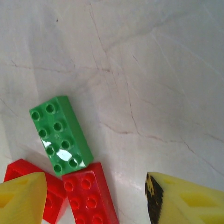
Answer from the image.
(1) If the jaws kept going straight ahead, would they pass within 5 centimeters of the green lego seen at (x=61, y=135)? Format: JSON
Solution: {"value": true}
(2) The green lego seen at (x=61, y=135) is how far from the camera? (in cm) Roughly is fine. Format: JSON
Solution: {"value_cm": 15}
